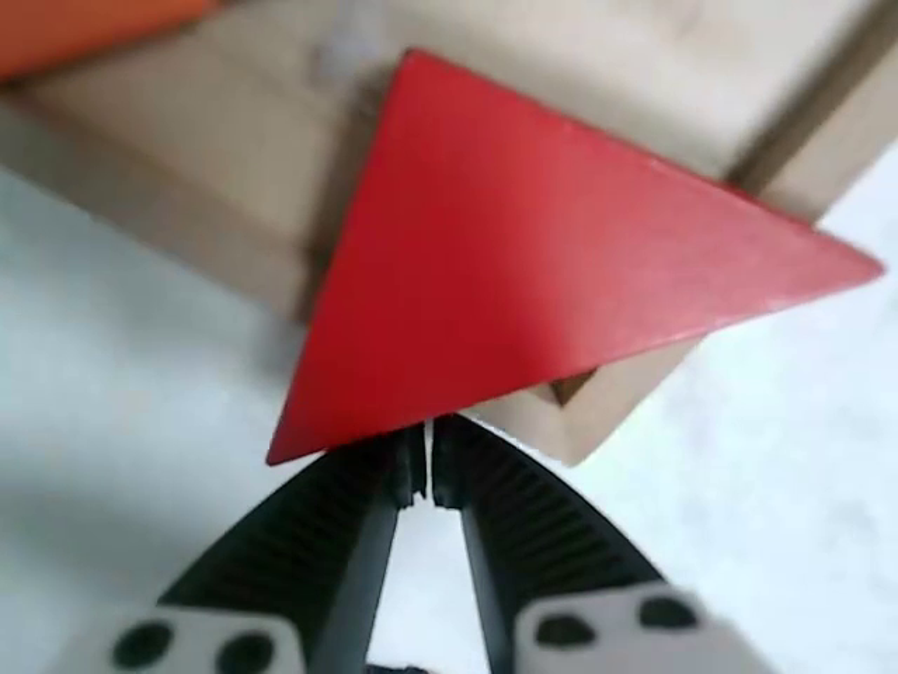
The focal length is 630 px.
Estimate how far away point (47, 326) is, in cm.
11.7
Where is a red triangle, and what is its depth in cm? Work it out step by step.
Pixel: (522, 252)
Edges: (488, 81), (577, 373)
Span in pixels = √((577 - 488)² + (373 - 81)²) = 305 px
Real span ≈ 4.4 cm
Distance = focal length · real span / span in pixels = 630 · 4.4 / 305 = 9.1 cm
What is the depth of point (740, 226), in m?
0.086
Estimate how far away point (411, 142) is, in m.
0.086
